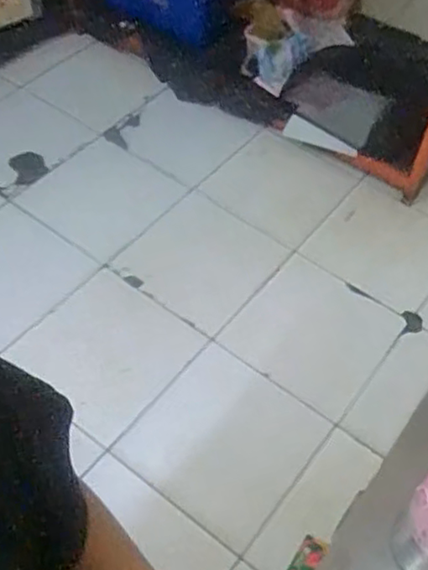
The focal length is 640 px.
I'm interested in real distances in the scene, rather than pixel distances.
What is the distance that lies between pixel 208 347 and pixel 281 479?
1.364ft

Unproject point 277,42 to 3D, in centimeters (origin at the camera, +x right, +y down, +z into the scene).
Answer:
(23.3, -88.5, 232.8)

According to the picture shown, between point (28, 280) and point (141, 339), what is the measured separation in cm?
46.8

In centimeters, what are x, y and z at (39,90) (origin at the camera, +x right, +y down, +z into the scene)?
(-61.6, -68.8, 229.7)

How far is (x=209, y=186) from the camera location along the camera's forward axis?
2.304 meters

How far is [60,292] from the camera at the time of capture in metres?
2.024

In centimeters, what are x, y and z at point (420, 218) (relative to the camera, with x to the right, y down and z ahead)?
(70.1, -22.5, 212.8)

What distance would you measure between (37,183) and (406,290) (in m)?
1.262

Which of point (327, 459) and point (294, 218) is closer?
point (327, 459)

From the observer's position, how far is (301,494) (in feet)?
5.135

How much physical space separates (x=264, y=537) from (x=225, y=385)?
0.410 metres

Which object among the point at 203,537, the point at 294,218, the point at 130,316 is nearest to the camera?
the point at 203,537

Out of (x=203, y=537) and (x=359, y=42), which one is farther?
(x=359, y=42)

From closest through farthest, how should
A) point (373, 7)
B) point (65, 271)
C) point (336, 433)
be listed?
point (336, 433) → point (65, 271) → point (373, 7)

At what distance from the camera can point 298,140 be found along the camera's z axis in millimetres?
2340

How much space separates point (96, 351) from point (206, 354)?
0.309 metres

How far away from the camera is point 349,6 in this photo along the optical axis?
2.400 m

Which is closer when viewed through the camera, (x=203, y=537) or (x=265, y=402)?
(x=203, y=537)

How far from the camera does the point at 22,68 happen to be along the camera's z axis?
8.513ft

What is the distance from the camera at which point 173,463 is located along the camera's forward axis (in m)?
1.592

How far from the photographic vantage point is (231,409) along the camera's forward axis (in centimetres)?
169.8

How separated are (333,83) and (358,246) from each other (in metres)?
0.659

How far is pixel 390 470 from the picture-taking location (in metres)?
0.720
